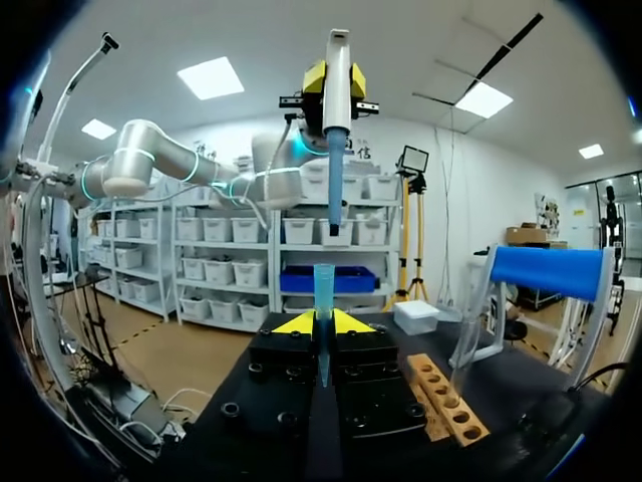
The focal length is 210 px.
**distance camera the thin upright test tube at pixel (323, 295)
I need it in m. Just the number.**
0.11

**Is the spot at (297, 79) nearer to the camera than the spot at (428, 388), or the other way round?**
spot at (428, 388)

**Can you tell me whether the spot at (443, 259) or the spot at (290, 293) is closer to the camera?**
spot at (290, 293)

**Between the spot at (282, 261) and the thin upright test tube at pixel (323, 295), how far is it, in m? Just the number.**
2.13

**Next, the distance between the spot at (147, 263) and the spot at (428, 388). I need it in m. Just the number.**
3.51

